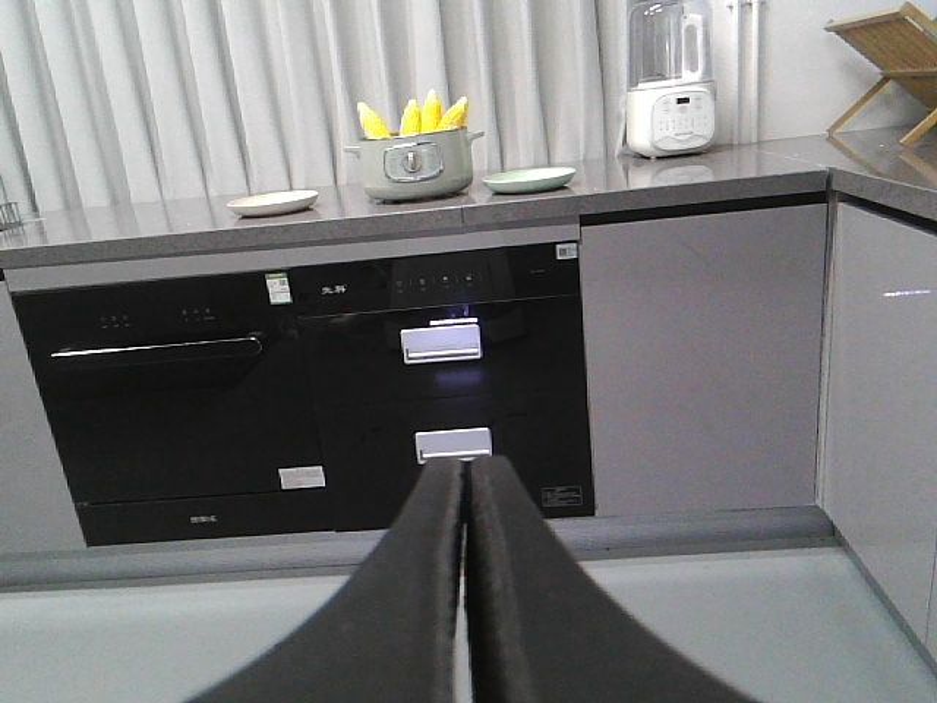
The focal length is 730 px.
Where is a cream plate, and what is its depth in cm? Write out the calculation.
Position in the image: (274, 202)
Edge pixels: (229, 209), (316, 199)
Apparent span = √((316 − 229)² + (209 − 199)²) = 88 px
Real span ≈ 18.2 cm
Distance = focal length × real span / apparent span = 730 × 18.2 / 88 = 151.0 cm
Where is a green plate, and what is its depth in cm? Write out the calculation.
Position in the image: (529, 179)
Edge pixels: (483, 180), (571, 180)
Apparent span = 571 − 483 = 88 px
Real span ≈ 18.4 cm
Distance = focal length × real span / apparent span = 730 × 18.4 / 88 = 152.6 cm
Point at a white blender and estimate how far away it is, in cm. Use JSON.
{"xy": [668, 81], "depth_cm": 177.9}
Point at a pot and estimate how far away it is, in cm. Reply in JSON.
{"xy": [416, 164], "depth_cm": 146.5}
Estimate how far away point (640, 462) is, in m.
1.575
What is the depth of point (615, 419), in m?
1.543
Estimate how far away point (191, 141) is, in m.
2.037
